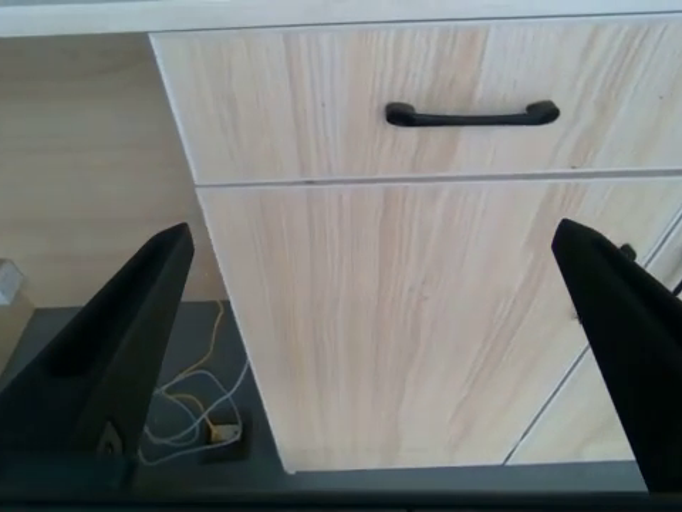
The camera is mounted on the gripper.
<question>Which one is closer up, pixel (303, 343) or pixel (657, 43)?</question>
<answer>Between pixel (303, 343) and pixel (657, 43), the one more in the foreground is pixel (657, 43).</answer>
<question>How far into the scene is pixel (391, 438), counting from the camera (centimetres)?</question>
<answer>Looking through the camera, pixel (391, 438) is about 90.9 centimeters away.</answer>
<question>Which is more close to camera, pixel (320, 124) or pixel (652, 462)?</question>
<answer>Measured from the camera, the closer of pixel (320, 124) and pixel (652, 462) is pixel (652, 462).</answer>
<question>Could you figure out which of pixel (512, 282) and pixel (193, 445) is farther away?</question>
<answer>Between pixel (512, 282) and pixel (193, 445), the object deeper in the scene is pixel (193, 445).</answer>
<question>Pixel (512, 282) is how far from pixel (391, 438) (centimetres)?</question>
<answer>The distance separating pixel (391, 438) and pixel (512, 282) is roughly 50.7 centimeters.</answer>
